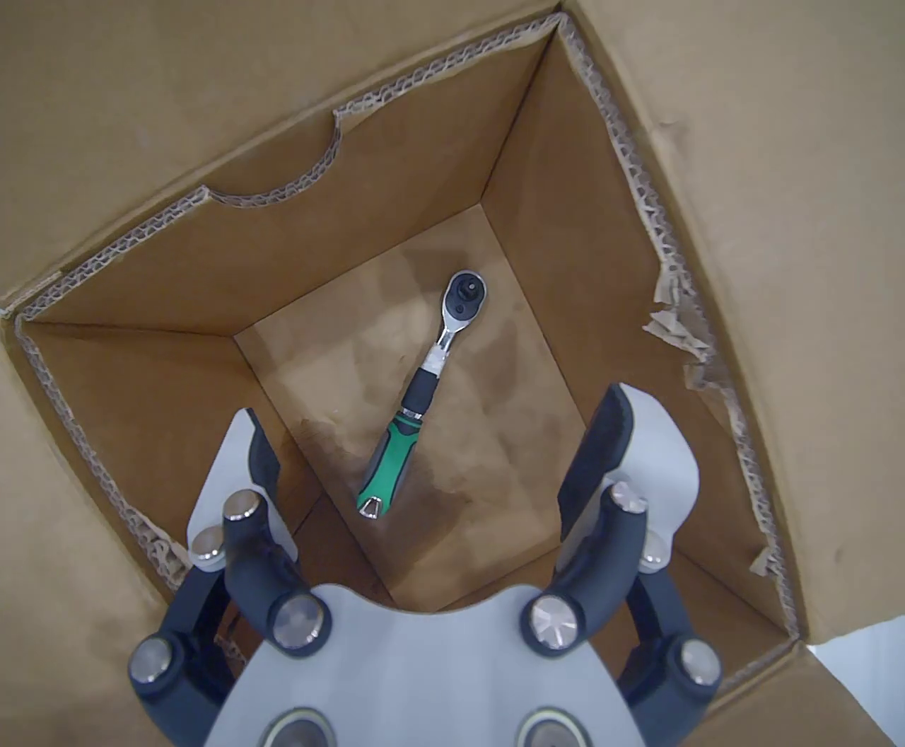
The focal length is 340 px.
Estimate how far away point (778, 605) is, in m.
0.14
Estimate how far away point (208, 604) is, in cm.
7.3
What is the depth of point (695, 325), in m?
0.12
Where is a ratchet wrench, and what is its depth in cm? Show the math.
Position in the image: (421, 397)
Edge pixels: (364, 517), (475, 273)
Size in pixels = sqrt((475 - 364)^2 + (517 - 273)^2) = 268 px
Physical size: about 20.0 cm
Depth = focal length * physical size / size in pixels = 340 * 20.0 / 268 = 25.4 cm
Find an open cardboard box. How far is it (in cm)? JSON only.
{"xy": [424, 162], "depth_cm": 16.2}
